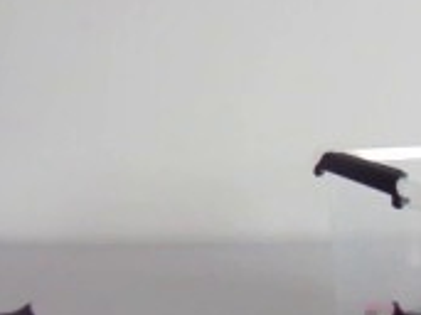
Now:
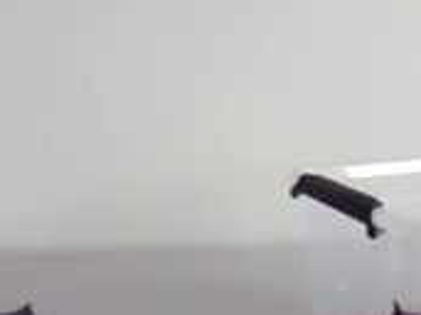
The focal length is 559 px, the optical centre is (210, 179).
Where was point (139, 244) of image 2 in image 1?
[156, 236]
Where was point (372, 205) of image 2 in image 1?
[397, 176]
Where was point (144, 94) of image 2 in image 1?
[164, 85]
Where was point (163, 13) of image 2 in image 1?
[184, 4]
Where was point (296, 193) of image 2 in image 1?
[320, 171]
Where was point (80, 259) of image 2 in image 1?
[97, 249]
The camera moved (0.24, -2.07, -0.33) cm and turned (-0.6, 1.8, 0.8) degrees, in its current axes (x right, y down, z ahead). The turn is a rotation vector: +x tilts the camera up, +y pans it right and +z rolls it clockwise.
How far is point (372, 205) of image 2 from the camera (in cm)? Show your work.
Match in image 1: (397, 176)
Lens distortion: too large to triangulate
Depth by eye ≈ 35.6 cm
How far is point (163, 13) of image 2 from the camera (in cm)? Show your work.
Match in image 1: (184, 4)
Lens distortion: too large to triangulate
Depth by eye ≈ 74.6 cm
